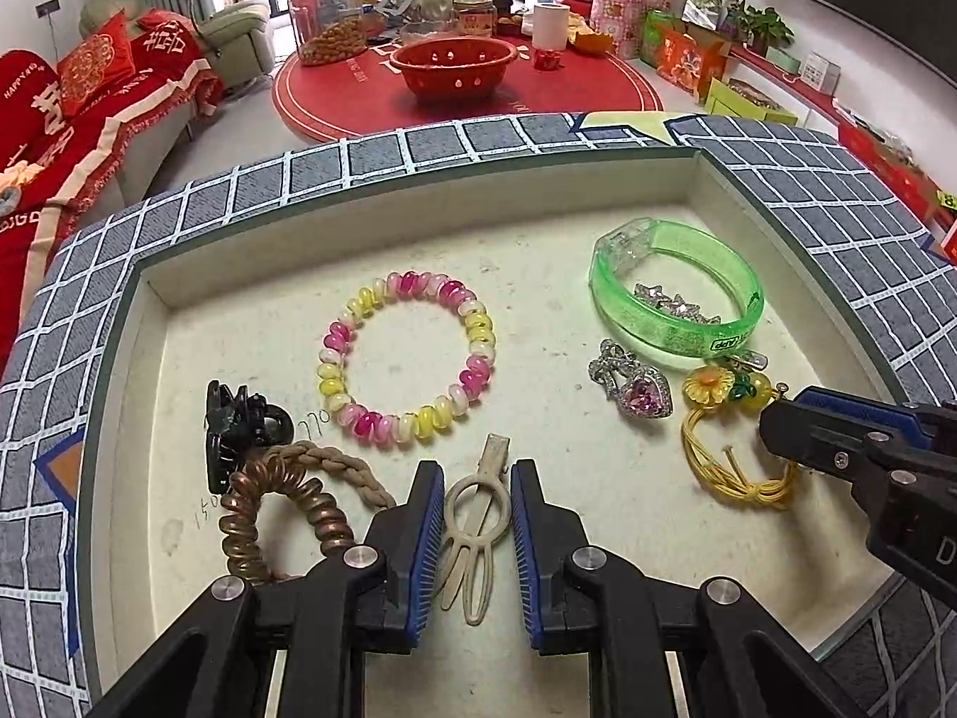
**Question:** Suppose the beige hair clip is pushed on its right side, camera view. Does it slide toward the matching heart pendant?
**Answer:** no

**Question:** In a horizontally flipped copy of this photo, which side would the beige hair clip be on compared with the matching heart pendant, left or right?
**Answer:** right

